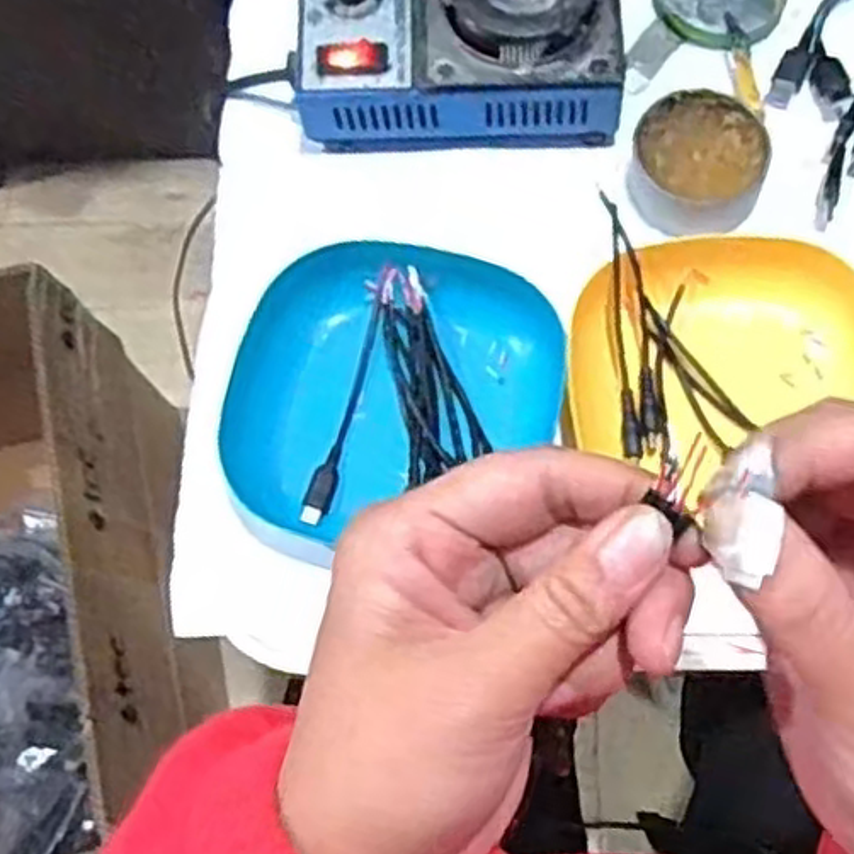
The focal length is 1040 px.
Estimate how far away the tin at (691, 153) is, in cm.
49.1
